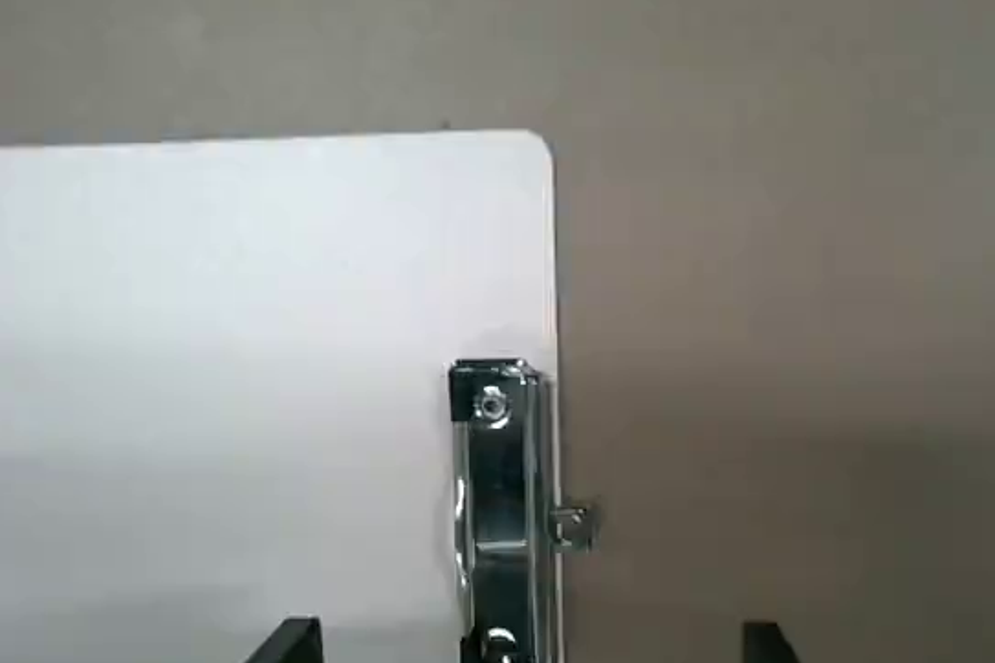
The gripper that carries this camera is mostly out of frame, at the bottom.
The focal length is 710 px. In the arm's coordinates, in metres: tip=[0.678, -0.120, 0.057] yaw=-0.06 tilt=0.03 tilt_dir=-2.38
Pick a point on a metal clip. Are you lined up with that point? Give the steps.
Metal clip: pixel (512, 521)
Spot straight below the gripper: (552, 552)
Gap right in the picture ≈ -0.011 m
Gap up in the picture ≈ 0.011 m
Picture right, in the arm's axes = (cos(yaw), sin(yaw)) = (cos(-0.06), sin(-0.06)) = (0.998, -0.060)
Picture up, in the arm's axes = (-sin(yaw), cos(yaw)) = (0.060, 0.998)
Move = gap right * picture right + gap up * picture up = -0.011 * (0.998, -0.060) + 0.011 * (0.060, 0.998) = (-0.010, 0.012) m
Goal = tip + move = (0.678, -0.120) + (-0.010, 0.012) = (0.668, -0.108) m
Length of the move = sqrt((-0.010)^2 + 0.012^2) = 0.016 m
Lined up (within 0.02 m)? 0.016 < 0.02, so yes
